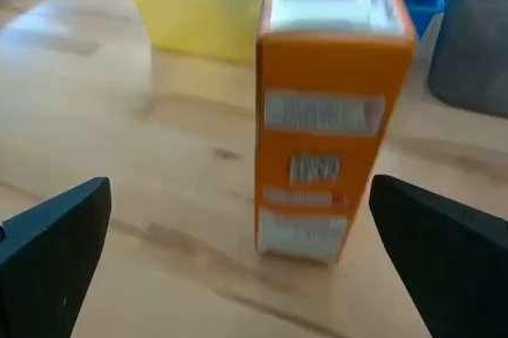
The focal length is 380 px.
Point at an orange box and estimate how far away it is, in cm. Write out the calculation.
Location: (336, 31)
Edges: (256, 93), (391, 111)
Size in the image = sqrt((391 - 256)^2 + (111 - 93)^2) = 136 px
Real size ≈ 3.8 cm
Distance = focal length * real size / size in the image = 380 * 3.8 / 136 = 10.6 cm
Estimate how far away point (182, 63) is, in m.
0.324
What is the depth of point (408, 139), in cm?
24.0
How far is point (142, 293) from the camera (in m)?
0.183
